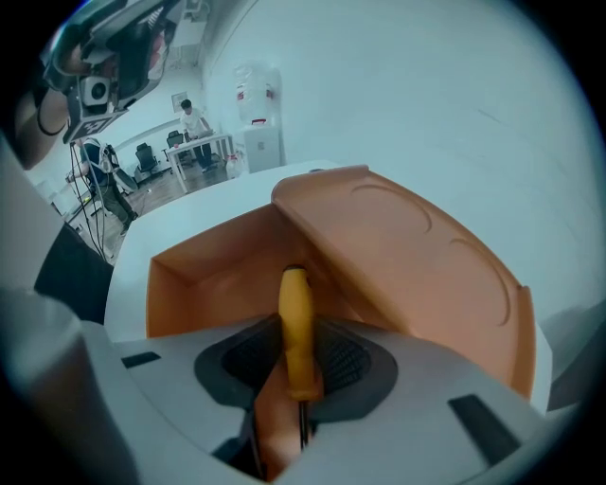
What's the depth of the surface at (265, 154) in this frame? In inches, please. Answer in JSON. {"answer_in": 40.0}
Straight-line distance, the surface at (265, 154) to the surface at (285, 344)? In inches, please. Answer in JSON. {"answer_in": 49.0}
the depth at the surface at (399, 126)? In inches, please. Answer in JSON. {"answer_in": 14.9}
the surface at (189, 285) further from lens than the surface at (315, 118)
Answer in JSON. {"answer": false}
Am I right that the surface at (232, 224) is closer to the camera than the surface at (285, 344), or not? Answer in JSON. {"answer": false}
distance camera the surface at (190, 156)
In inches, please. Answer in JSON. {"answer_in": 101.9}
